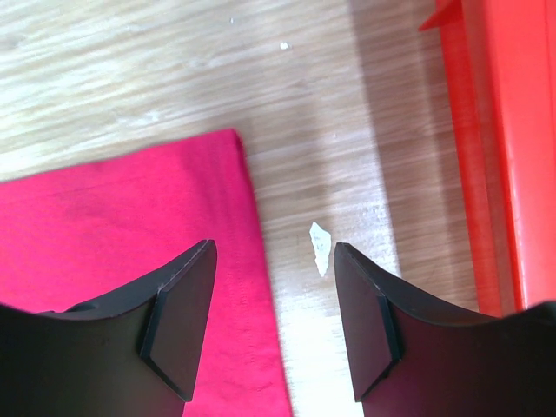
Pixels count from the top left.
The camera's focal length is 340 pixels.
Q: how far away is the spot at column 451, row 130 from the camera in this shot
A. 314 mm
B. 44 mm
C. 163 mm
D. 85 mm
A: C
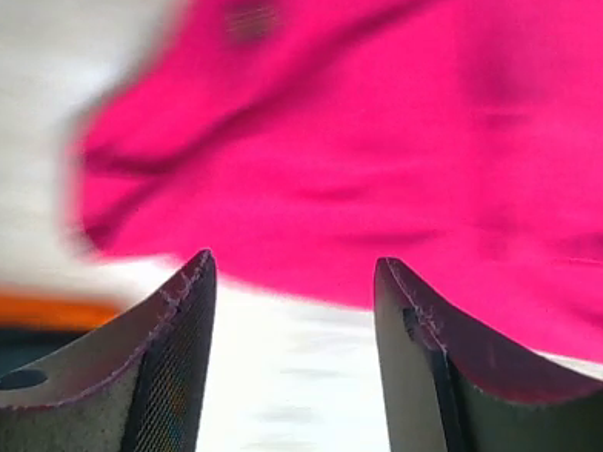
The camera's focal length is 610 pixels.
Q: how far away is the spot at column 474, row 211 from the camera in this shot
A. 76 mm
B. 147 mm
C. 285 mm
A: C
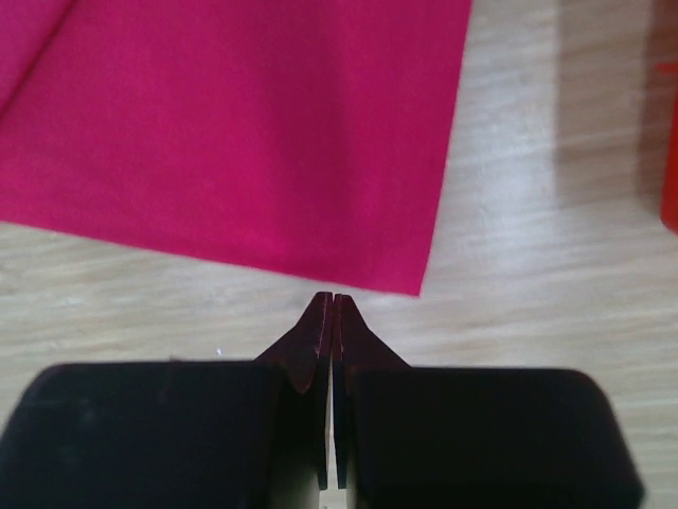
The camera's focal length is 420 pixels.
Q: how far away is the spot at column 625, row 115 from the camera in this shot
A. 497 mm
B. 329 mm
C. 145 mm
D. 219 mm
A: C
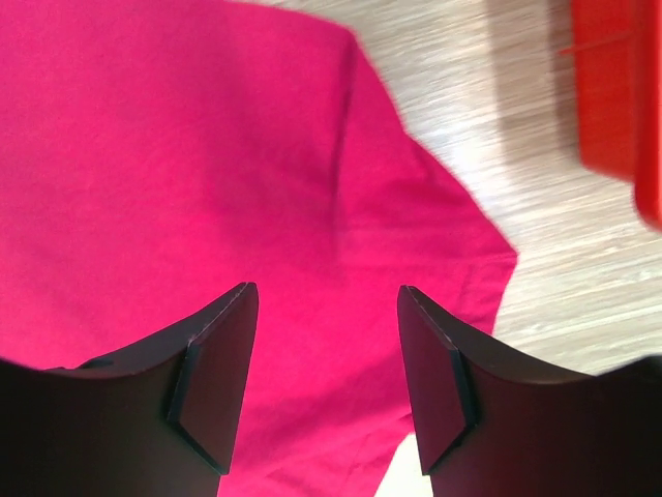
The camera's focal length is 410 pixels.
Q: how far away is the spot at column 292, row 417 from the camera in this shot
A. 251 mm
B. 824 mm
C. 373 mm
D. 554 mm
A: A
